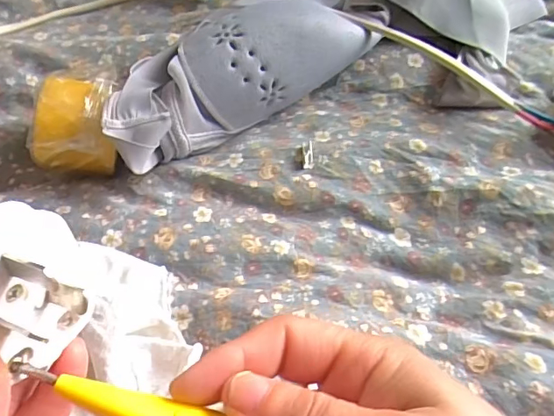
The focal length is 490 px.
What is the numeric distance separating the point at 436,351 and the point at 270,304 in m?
0.084

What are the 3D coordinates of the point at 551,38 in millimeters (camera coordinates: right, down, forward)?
(212, -131, 374)

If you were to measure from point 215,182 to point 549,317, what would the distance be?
0.199 m

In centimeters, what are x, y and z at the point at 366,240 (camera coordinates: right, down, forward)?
(5.2, 1.9, 28.5)

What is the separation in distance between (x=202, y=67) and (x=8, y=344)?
20.3cm

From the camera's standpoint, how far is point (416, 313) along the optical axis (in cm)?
25.6

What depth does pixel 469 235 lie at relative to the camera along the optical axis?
280mm

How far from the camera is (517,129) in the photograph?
0.318m

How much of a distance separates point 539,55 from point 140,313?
329 millimetres

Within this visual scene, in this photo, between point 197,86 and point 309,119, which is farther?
point 309,119

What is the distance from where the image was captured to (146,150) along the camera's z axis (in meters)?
0.290

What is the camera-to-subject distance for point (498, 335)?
24.0cm

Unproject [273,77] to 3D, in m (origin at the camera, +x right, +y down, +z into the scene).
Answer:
(-0.002, -0.084, 0.316)

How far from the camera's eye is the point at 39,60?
1.233ft

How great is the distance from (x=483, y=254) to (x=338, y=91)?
15.9cm

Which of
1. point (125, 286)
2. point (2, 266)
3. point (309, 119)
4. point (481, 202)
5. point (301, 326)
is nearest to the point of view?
point (2, 266)

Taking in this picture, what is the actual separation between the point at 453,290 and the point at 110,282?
185 millimetres

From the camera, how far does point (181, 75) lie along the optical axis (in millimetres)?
302

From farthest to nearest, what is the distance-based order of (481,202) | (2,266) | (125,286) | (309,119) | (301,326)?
1. (309,119)
2. (481,202)
3. (125,286)
4. (301,326)
5. (2,266)

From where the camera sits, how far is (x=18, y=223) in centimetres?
15.2

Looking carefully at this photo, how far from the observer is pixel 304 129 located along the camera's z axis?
331 millimetres

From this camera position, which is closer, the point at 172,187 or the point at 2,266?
the point at 2,266

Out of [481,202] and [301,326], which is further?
[481,202]
